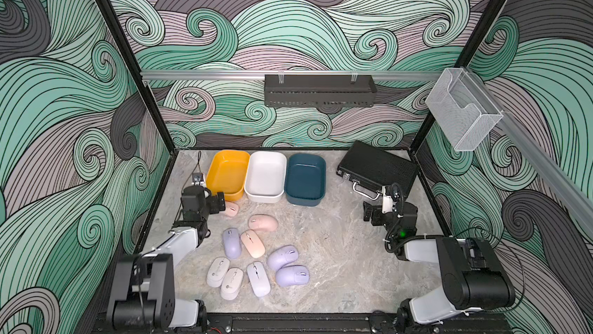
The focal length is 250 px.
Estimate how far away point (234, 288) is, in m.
0.810
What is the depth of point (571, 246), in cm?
59.9
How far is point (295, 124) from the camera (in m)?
1.185
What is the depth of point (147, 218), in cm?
105.2
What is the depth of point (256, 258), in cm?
88.9
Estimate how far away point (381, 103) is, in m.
1.088
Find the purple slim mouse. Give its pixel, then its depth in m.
(231, 237), 0.904 m
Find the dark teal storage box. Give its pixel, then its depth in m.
(305, 174), 1.129 m
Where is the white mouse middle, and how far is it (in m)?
(233, 279), 0.826 m
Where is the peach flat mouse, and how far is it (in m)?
(251, 241), 0.906 m
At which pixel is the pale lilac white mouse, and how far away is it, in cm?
(258, 276), 82.6 cm
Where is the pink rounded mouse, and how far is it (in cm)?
(265, 223), 96.0 cm
